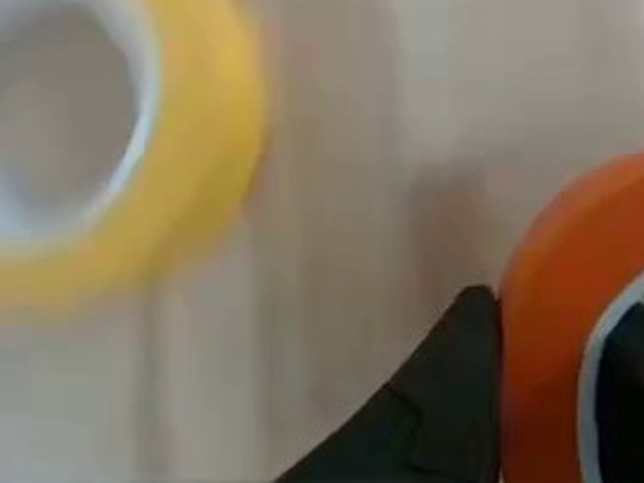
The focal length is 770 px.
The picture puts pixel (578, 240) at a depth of 88 mm.
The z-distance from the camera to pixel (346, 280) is 135 mm.
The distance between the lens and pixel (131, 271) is 113 mm.
